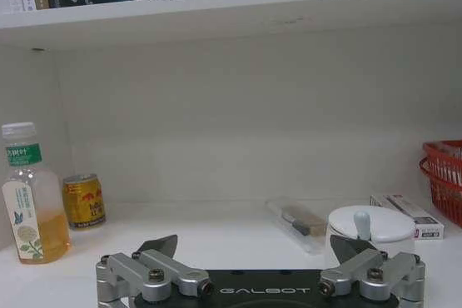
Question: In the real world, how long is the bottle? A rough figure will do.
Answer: 202 millimeters.

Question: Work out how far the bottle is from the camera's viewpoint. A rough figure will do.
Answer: 449 millimeters.

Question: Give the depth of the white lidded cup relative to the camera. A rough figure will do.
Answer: 296 millimeters.

